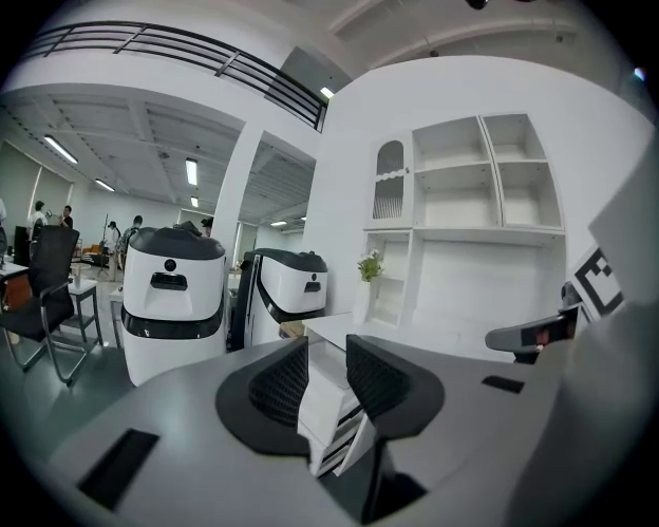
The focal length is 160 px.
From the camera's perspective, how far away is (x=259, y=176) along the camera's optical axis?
2837 mm

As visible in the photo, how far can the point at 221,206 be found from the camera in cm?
122.2

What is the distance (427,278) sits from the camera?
86.3cm

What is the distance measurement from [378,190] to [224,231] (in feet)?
4.280

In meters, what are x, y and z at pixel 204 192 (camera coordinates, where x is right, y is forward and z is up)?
(-3.361, 3.418, 1.904)

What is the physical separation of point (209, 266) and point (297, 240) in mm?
5073

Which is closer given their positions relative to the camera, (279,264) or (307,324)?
(307,324)

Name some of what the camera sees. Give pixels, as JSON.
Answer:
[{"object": "drawer fronts", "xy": [328, 414]}]

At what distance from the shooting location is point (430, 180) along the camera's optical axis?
750mm

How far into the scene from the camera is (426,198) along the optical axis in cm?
87.4

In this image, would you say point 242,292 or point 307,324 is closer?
point 307,324

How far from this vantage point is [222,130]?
59.93 inches

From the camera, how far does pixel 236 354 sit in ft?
0.258

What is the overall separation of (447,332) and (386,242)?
677 millimetres

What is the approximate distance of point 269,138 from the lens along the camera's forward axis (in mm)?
1498

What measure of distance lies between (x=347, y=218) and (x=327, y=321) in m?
0.949

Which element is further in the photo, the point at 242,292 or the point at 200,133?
the point at 200,133

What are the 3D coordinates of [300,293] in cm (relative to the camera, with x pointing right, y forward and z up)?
(-19.3, 103.9, -19.7)
